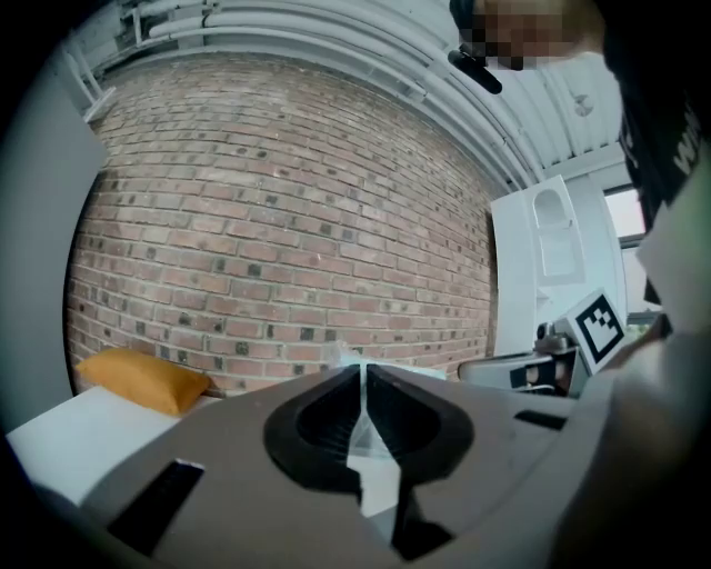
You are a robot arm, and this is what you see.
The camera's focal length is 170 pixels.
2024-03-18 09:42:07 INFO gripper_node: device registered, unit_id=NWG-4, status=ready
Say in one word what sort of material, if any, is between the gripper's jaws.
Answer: Plastic
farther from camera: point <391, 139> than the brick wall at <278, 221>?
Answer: yes
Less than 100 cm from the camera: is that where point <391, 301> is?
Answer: yes
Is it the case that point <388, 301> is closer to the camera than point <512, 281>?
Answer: yes
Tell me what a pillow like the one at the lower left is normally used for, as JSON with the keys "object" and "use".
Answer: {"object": "pillow", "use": "resting or supporting the head or body"}
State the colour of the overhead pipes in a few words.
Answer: White or pale grey
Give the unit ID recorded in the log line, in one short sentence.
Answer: The unit ID is NWG-4.
